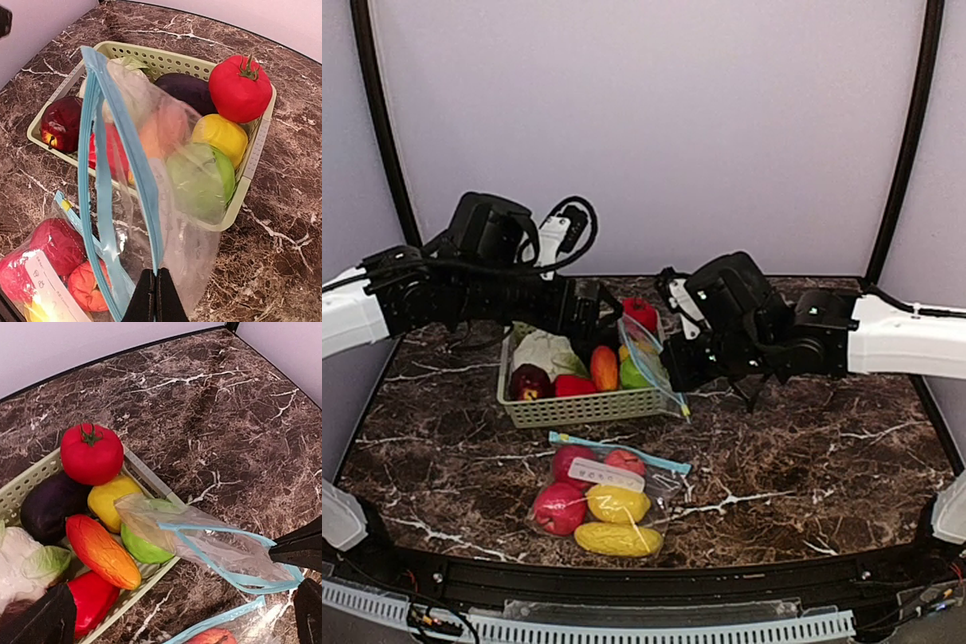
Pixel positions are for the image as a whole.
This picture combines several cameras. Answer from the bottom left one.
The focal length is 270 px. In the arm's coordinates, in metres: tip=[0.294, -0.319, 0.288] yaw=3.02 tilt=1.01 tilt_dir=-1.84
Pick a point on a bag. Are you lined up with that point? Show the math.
Bag: pixel (210, 543)
Where the gripper would land if it went straight down: (141, 609)
Offset right in the picture: about 0.035 m
Offset up in the picture: about 0.045 m
Picture right, in the arm's axes = (cos(yaw), sin(yaw)) = (cos(3.02), sin(3.02)) = (-0.993, 0.121)
Picture up, in the arm's axes = (-sin(yaw), cos(yaw)) = (-0.121, -0.993)
Move = offset right * picture right + offset up * picture up = 0.035 * (-0.993, 0.121) + 0.045 * (-0.121, -0.993) = (-0.040, -0.040) m
Goal = tip + move = (0.294, -0.319) + (-0.040, -0.040) = (0.254, -0.359) m
Distance to move = sqrt((-0.040)^2 + (-0.040)^2) = 0.057 m
Lined up (within 0.02 m)? 0.057 >= 0.02, so no
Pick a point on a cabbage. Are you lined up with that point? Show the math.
Cabbage: pixel (5, 563)
Where the gripper would land if it went straight down: (141, 609)
Offset right in the picture: about -0.166 m
Offset up in the picture: about 0.031 m
Picture right, in the arm's axes = (cos(yaw), sin(yaw)) = (cos(3.02), sin(3.02)) = (-0.993, 0.121)
Picture up, in the arm's axes = (-sin(yaw), cos(yaw)) = (-0.121, -0.993)
Move = offset right * picture right + offset up * picture up = -0.166 * (-0.993, 0.121) + 0.031 * (-0.121, -0.993) = (0.161, -0.051) m
Goal = tip + move = (0.294, -0.319) + (0.161, -0.051) = (0.455, -0.370) m
Distance to move = sqrt(0.161^2 + (-0.051)^2) = 0.169 m
Lined up (within 0.02 m)? 0.169 >= 0.02, so no
